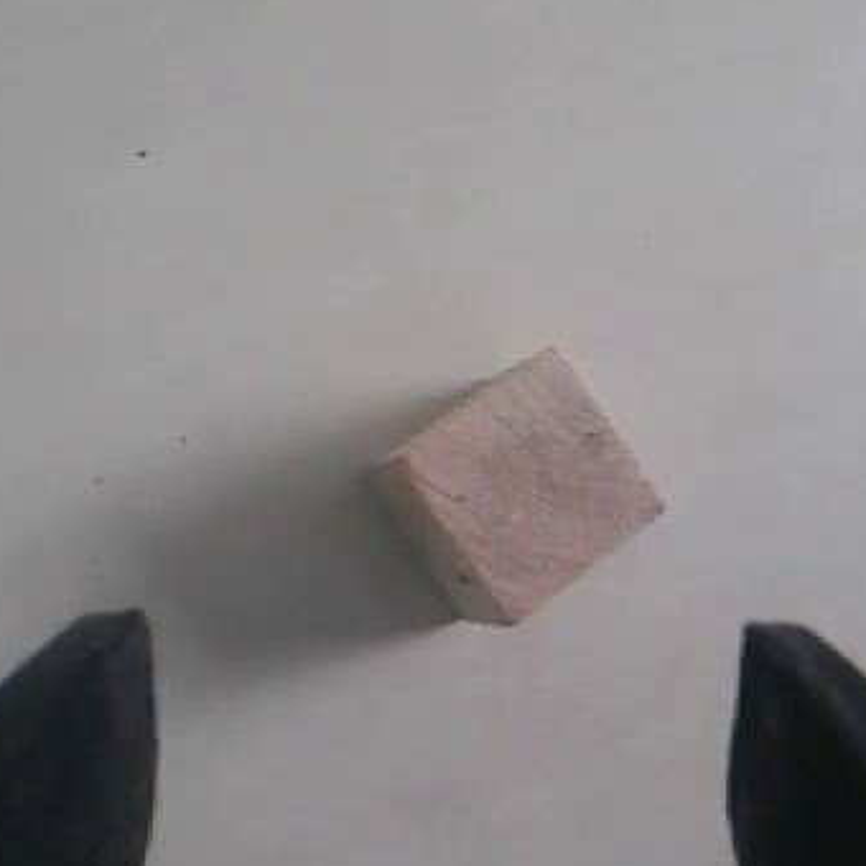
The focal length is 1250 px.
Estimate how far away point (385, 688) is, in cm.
26.3
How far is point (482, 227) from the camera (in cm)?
28.4
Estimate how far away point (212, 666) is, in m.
0.256
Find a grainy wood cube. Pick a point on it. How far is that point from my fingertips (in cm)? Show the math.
Where the fingertips would meet: pixel (464, 710), depth ≈ 12.0 cm
Grainy wood cube: pixel (520, 485), depth ≈ 23.5 cm
Ahead = object depth - fingertip depth = 23.5 - 12.0 = 11.5 cm
Right of the fingertips ≈ 1.2 cm
Down from the fingertips ≈ -1.1 cm
Straight-line distance = √(ahead² + right² + down²) = √(11.5² + 1.2² + (-1.1)²) = 11.6 cm
